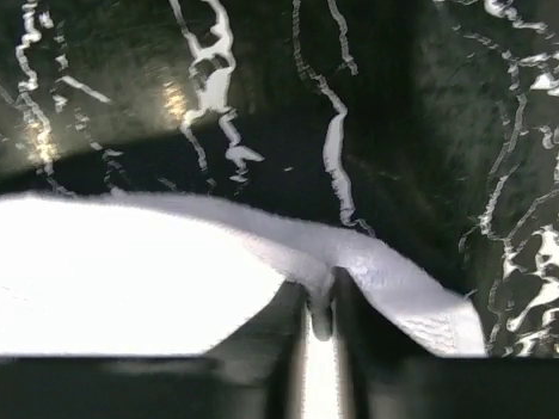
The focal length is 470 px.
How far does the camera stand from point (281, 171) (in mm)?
190

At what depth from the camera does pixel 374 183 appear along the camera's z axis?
0.19 metres

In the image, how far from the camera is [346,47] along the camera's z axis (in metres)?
0.16

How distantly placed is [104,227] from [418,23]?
150 millimetres

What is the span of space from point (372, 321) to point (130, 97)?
0.13 metres

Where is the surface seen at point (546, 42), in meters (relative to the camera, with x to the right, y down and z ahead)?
(0.092, -0.058, 0.153)

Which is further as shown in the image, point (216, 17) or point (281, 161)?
point (281, 161)

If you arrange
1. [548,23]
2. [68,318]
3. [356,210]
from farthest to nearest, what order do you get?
[68,318], [356,210], [548,23]

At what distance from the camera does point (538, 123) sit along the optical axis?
167mm

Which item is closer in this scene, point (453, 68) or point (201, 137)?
point (453, 68)

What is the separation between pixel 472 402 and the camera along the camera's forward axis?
0.110 ft

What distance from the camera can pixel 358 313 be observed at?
0.333 ft

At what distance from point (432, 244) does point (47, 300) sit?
0.18m

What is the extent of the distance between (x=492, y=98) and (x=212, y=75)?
103mm

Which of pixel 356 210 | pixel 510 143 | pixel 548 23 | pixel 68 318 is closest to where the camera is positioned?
pixel 548 23

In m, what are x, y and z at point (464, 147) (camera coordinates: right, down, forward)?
(0.071, -0.024, 0.175)

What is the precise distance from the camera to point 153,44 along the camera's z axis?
17.1cm

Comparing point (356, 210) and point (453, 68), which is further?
point (356, 210)

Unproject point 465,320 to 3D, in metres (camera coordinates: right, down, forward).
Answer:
(0.089, 0.053, 0.215)

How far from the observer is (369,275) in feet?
0.67

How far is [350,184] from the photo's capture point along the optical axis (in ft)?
0.62

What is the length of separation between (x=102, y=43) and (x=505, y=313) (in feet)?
0.67

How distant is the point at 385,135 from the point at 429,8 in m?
0.05
